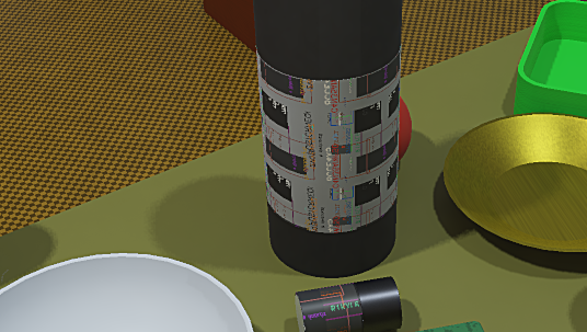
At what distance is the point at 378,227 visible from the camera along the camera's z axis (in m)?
0.684

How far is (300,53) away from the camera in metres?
0.596

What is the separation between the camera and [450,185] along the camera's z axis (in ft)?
2.399

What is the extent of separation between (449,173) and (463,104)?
0.128 meters

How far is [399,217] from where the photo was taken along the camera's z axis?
74.4 centimetres

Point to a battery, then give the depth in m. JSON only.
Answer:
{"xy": [348, 310], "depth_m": 0.632}

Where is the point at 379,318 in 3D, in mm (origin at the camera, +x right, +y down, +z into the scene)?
(52, 93, 635)

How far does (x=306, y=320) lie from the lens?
0.629 meters

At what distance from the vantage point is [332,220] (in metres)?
0.666

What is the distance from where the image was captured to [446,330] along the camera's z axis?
1.978 feet

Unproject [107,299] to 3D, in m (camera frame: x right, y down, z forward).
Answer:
(-0.115, 0.083, 0.650)

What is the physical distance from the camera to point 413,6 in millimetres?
2631
